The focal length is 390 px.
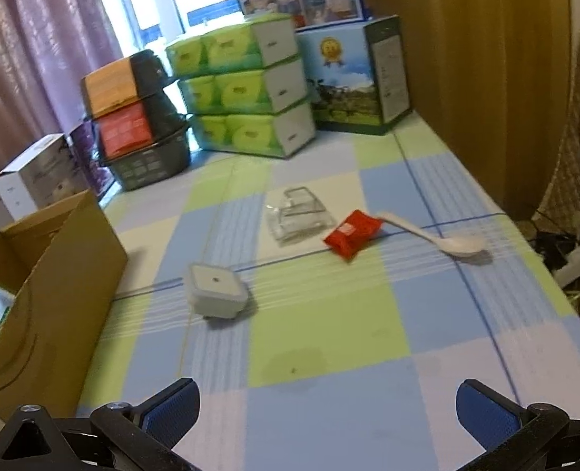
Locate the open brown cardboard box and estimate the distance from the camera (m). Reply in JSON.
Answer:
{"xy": [40, 286], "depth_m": 0.358}

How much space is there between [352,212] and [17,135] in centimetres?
189.0

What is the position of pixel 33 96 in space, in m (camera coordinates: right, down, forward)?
(-1.159, -0.659, 1.424)

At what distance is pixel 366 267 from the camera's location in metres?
0.422

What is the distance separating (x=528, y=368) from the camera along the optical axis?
267mm

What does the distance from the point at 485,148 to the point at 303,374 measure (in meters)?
0.799

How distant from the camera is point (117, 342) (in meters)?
0.432

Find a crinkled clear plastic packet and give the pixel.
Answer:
(296, 218)

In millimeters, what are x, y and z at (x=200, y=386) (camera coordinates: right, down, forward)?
(-88, 140, 349)

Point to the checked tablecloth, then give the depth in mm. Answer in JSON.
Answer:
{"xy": [329, 323], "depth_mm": 371}

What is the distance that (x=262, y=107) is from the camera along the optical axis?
64.2 cm

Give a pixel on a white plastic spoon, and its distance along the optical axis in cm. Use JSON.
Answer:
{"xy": [462, 246], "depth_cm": 39.3}

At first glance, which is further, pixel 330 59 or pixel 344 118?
pixel 344 118

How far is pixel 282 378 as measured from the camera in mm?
333

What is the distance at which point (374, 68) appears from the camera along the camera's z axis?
0.607 m

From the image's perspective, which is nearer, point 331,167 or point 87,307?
point 87,307

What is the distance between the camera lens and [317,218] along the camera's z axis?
19.45 inches

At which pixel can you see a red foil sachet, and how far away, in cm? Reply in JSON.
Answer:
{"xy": [352, 232], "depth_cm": 44.2}

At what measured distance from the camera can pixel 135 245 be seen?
601 millimetres

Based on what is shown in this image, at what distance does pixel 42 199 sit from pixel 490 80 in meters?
0.967

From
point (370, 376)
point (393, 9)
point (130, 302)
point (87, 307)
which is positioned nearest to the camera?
point (370, 376)

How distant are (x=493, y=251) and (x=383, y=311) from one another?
14.4 centimetres
